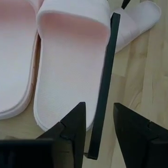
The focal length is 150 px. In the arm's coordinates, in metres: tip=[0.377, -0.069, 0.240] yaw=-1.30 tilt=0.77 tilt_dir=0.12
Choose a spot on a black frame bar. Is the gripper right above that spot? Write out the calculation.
Black frame bar: at (105, 79)
Going straight down, the gripper lands at: (88, 124)
Error right in the picture ≈ 0.022 m
Error up in the picture ≈ 0.053 m
Picture right, in the arm's axes = (cos(yaw), sin(yaw)) = (cos(-1.30), sin(-1.30)) = (0.267, -0.964)
Picture up, in the arm's axes = (-sin(yaw), cos(yaw)) = (0.964, 0.267)
Move = error right × picture right + error up × picture up = 0.022 × (0.267, -0.964) + 0.053 × (0.964, 0.267) = (0.057, -0.007) m
Goal = tip + move = (0.377, -0.069) + (0.057, -0.007) = (0.434, -0.076) m
Length of the move = √(0.057² + (-0.007)²) = 0.057 m
Lined up (within 0.02 m)? 0.057 ≥ 0.02, so no
